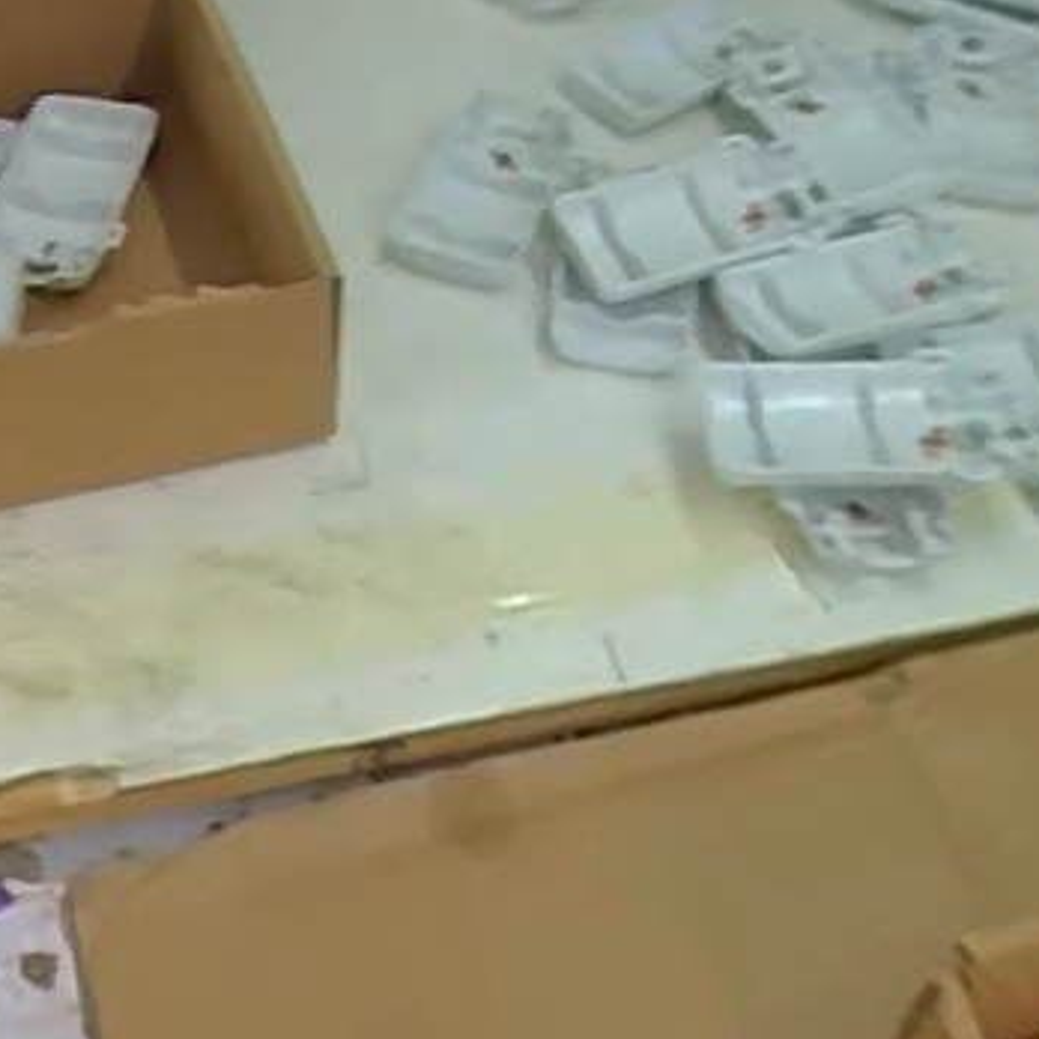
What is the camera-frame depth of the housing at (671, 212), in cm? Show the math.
Opposite edges: (569, 258), (808, 176)
Physical size parallel to the image plane ≈ 8.7 cm
Apparent size = sqrt((808 - 569)^2 + (258 - 176)^2) = 253 px
Focal length ≈ 1740 px
Depth = focal length * physical size / apparent size = 1740 * 8.7 / 253 = 59.8 cm
